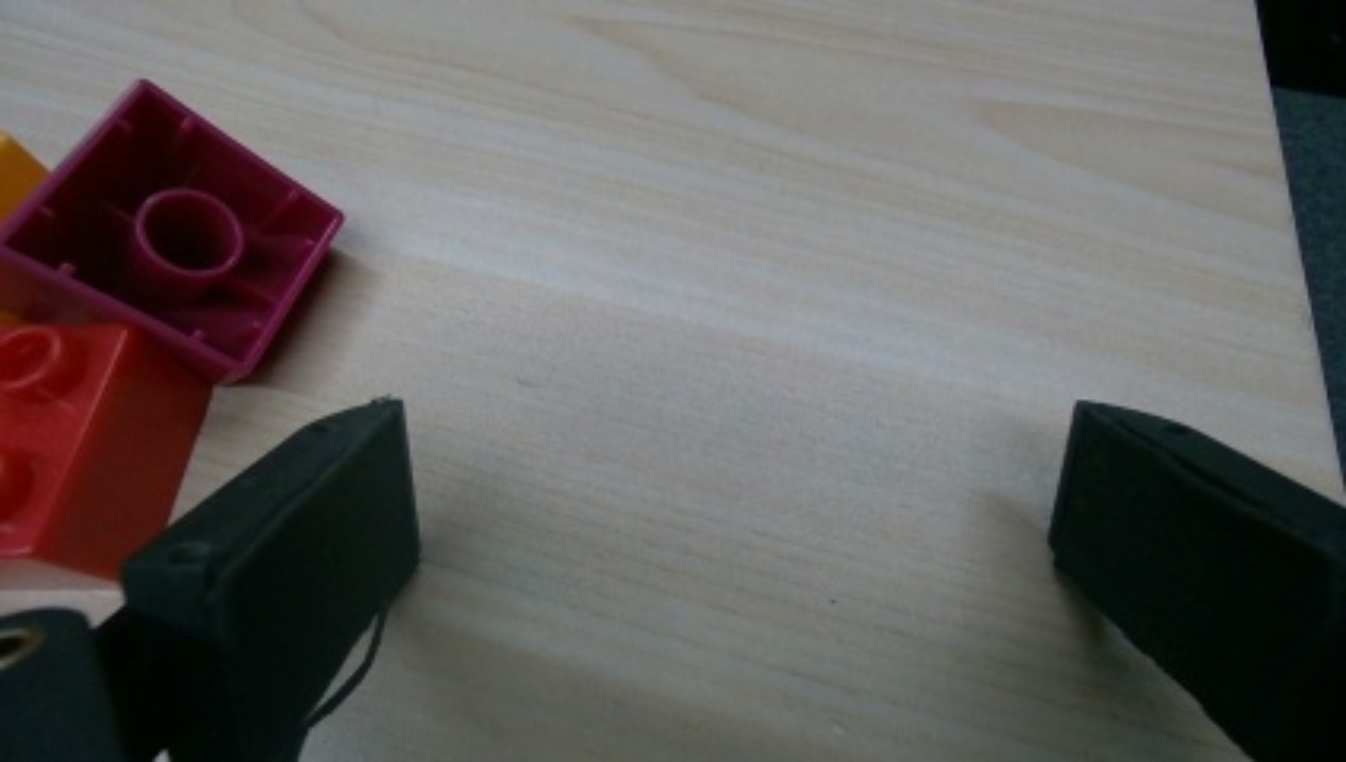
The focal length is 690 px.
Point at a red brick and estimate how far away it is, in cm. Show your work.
Location: (61, 430)
Edge pixels: (99, 575), (107, 325)
Span in pixels = √((107 - 99)² + (575 - 325)²) = 250 px
Actual span ≈ 3.3 cm
Depth = focal length × actual span / span in pixels = 690 × 3.3 / 250 = 9.1 cm
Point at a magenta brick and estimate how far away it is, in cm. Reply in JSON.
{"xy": [176, 239], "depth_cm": 10.4}
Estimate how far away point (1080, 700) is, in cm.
8.9
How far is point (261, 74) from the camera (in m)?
0.146
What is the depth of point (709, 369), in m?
0.112
